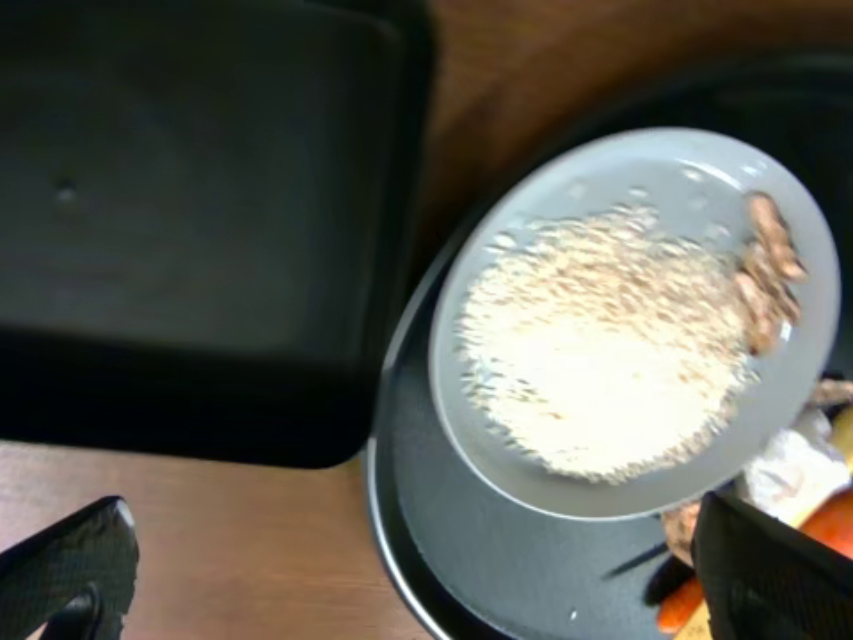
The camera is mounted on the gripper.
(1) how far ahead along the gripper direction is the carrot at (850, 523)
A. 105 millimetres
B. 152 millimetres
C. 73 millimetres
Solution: B
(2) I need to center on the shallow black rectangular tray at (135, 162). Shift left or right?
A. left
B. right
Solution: A
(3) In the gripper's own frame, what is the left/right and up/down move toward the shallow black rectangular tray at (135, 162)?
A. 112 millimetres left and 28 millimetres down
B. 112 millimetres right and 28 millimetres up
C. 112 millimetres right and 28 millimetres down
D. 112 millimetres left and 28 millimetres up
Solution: D
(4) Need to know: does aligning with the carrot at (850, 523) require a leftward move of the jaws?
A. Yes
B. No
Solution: B
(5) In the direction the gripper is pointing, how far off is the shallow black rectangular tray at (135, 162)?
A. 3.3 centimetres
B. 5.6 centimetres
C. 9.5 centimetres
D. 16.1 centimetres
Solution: D
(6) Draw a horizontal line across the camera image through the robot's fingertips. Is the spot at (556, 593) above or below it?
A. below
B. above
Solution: A
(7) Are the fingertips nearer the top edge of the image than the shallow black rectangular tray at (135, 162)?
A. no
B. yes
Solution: A
